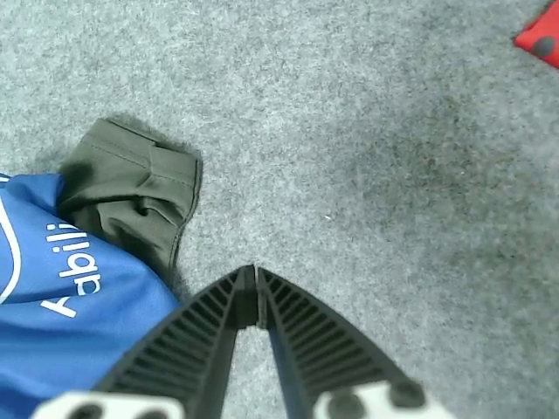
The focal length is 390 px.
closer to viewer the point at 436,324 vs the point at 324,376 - the point at 324,376
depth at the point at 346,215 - 8.6 inches
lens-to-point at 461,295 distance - 8.1 inches
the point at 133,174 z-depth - 9.1 inches
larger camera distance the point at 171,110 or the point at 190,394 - the point at 171,110
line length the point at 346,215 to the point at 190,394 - 6.1 inches
